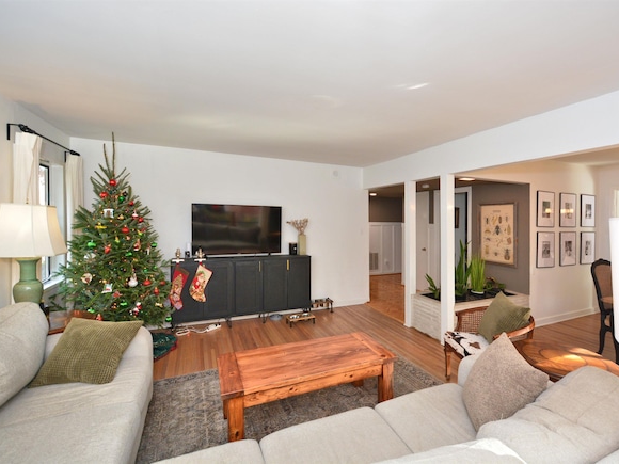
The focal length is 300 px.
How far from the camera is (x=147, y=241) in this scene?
11.8 feet

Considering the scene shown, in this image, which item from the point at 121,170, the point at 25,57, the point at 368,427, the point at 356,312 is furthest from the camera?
the point at 356,312

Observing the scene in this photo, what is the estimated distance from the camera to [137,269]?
3.48m

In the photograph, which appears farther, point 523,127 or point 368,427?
point 523,127

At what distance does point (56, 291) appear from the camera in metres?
3.41

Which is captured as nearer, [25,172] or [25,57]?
[25,57]

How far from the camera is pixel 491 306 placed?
8.92ft

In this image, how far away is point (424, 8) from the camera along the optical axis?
138cm

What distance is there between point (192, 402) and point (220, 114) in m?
2.55

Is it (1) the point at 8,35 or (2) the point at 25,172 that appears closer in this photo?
(1) the point at 8,35

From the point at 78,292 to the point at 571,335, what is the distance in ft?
19.9

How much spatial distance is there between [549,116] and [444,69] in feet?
4.57

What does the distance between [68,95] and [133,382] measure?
7.60 ft

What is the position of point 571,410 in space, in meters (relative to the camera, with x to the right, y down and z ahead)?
(0.96, 0.65, 1.05)

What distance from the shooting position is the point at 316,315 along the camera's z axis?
487 centimetres

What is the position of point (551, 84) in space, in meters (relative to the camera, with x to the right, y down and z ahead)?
(1.76, -1.07, 2.08)

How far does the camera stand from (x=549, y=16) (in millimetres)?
1404

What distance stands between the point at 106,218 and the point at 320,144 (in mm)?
2610

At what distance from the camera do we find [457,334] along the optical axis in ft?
8.98

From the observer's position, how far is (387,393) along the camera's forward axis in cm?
227

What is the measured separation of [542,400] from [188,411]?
2.36m

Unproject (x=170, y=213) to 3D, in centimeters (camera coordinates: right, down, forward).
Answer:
(-199, -26, 435)

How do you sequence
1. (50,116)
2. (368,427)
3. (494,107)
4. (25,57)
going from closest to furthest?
(368,427) < (25,57) < (494,107) < (50,116)
